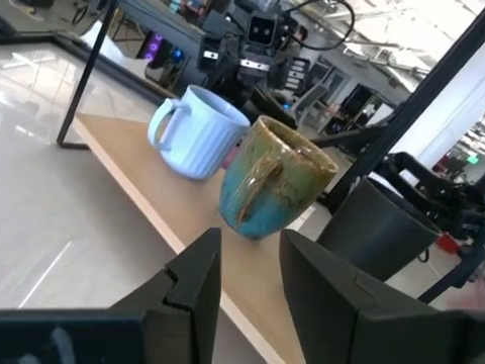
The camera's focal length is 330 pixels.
Would you mind estimating how wide the mug near column 206, row 127 is? Roughly is fine. Tell me briefly. Around 4 inches across.
